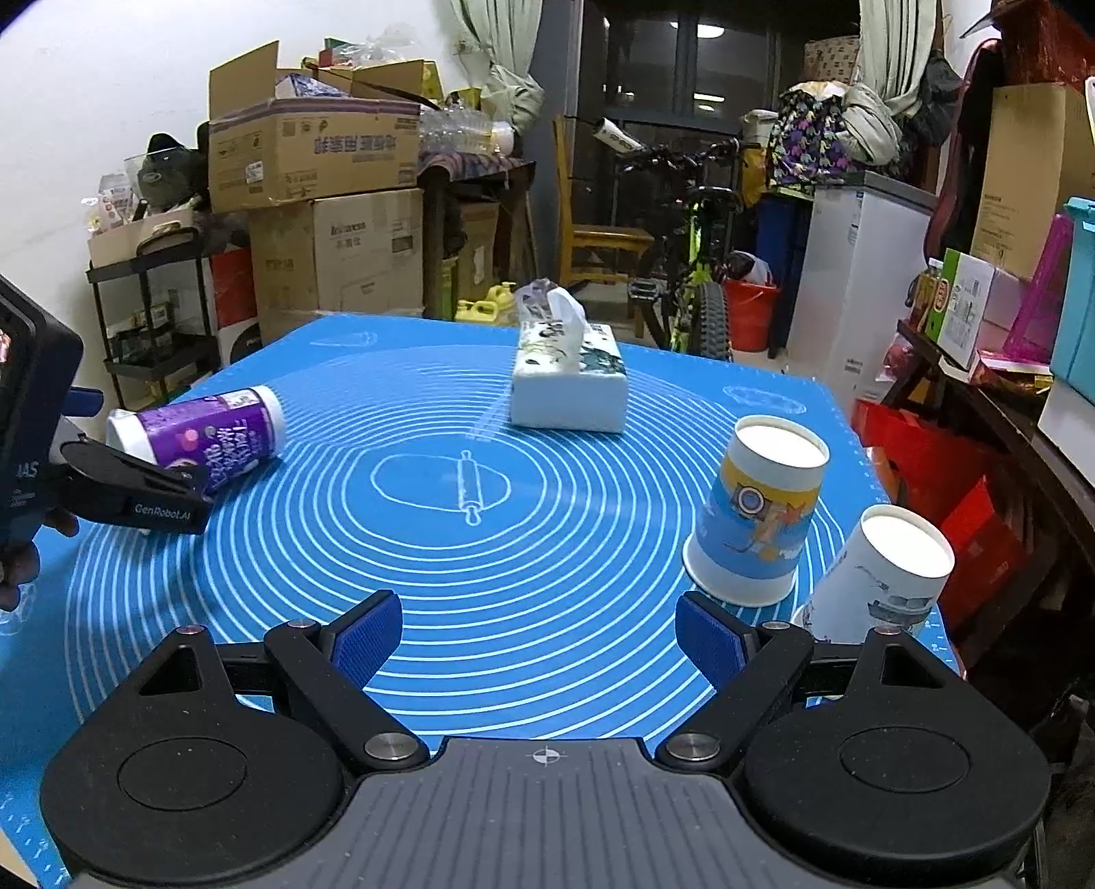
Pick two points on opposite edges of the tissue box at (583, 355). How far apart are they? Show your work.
Real span ≈ 8.4 cm
Edges: (515, 352), (622, 358)
Apparent span = √((622 - 515)² + (358 - 352)²) = 107 px
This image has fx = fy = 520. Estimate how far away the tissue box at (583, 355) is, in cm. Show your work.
Depth = focal length × real span / apparent span = 520 × 8.4 / 107 = 40.8 cm
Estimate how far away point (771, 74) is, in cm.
204.1
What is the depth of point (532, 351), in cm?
39.7
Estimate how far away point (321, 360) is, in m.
0.511
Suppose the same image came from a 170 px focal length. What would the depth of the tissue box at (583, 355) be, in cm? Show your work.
Depth = focal length × real span / apparent span = 170 × 8.4 / 107 = 13.3 cm
